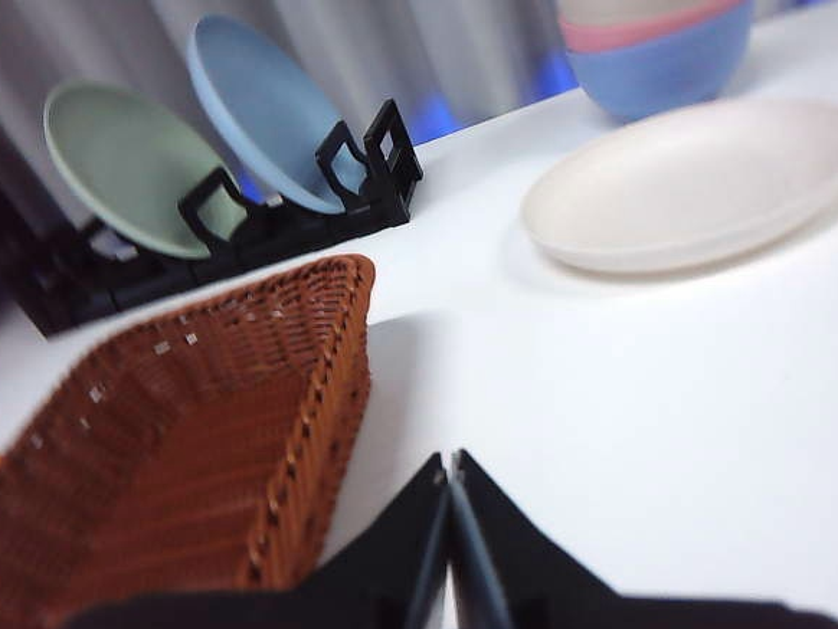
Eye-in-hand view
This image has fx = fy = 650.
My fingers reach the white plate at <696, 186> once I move 16.2 cm right, 1.4 cm up and 32.1 cm forward.
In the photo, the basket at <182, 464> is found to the left of the gripper.
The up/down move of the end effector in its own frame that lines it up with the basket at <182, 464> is 12.8 cm down.
